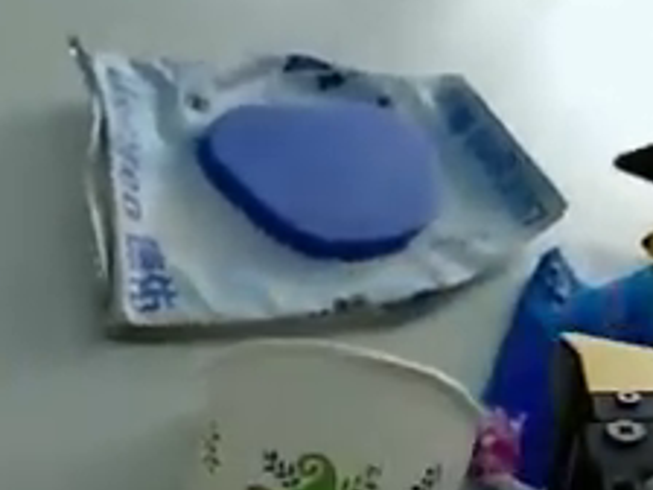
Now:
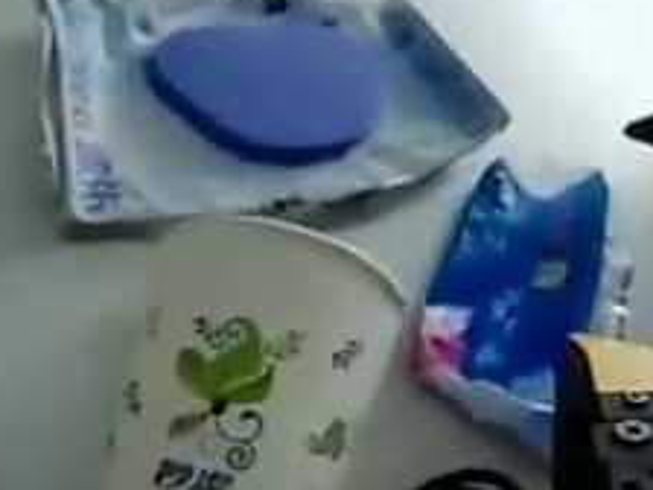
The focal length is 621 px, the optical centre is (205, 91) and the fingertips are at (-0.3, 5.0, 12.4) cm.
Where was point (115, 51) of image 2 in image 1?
[167, 131]
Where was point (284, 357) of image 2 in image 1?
out of view
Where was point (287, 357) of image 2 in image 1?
out of view
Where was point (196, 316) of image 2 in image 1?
[266, 452]
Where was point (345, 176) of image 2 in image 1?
[405, 273]
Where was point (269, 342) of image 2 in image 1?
[346, 479]
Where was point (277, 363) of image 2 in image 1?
out of view
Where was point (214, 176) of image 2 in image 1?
[273, 274]
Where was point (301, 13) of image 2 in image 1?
[356, 89]
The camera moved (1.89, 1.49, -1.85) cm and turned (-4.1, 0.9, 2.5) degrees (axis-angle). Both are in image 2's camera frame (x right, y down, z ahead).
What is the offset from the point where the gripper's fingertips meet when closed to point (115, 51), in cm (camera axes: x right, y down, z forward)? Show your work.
Match in image 1: (167, 131)
Lens distortion: small
Corrected for the turn = (167, 131) rotated by (4.1, -0.9, -2.5) degrees = (158, 88)
Disparity in x = 158 − 115 = 43 px
Pixels from centre = 158 − 205 = -47 px
Depth = (focal length × move right − pixels from centre × move ahead) ÷ disparity = (621 × 1.89 − (-47) × (-1.85)) ÷ 43 = (1173.69 − 86.95) ÷ 43 = 1086.74 ÷ 43 = 25.3 cm
Right of the camera = (x − centre x) × depth ÷ focal length = (115 − 205) × 25.3 ÷ 621 = -3.7 cm
Down from the camera = (y − centre y) × depth ÷ focal length = (51 − 91) × 25.3 ÷ 621 = -1.6 cm
Offset = (right, down, depth) − fingertips = (-3.7, -1.6, 25.3) − (-0.3, 5.0, 12.4) = (-3.4, -6.6, 12.9) cm
Between the fingers? no
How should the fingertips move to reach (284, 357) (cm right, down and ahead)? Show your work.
Match in image 1: out of view, so can't triangulate
Estimated depth ≈ 13.0 cm
Right of the camera ≈ 1.8 cm
Down from the camera ≈ 6.0 cm
Offset = (right, down, depth) − fingertips = (1.8, 6.0, 13.0) − (-0.3, 5.0, 12.4) = (2.1, 1.0, 0.6) cm
Between the fingers? maybe
